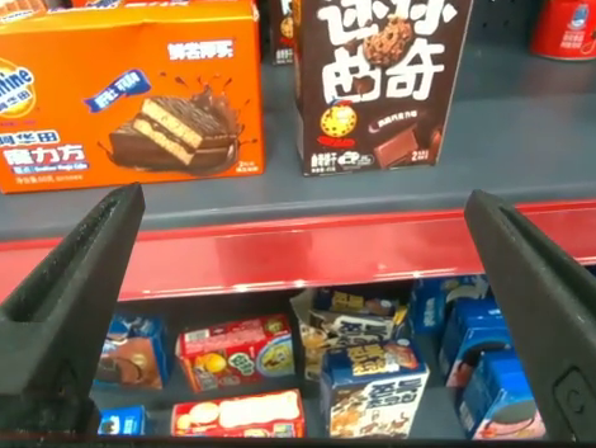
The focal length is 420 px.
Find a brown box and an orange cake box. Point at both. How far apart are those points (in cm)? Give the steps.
Brown box: pixel (377, 39), depth ~ 22.3 cm
Orange cake box: pixel (103, 98), depth ~ 24.0 cm
Difference in the image plane ~ 15.6 cm
Depth difference = 24.0 - 22.3 = 1.7 cm
Total distance = sqrt(difference in the image plane**2 + depth difference**2) = sqrt(15.6**2 + 1.7**2) = 15.7 cm
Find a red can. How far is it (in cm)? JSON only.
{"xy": [580, 17], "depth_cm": 39.5}
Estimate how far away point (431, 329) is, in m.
0.618
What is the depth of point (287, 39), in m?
0.421
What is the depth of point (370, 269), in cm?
25.1
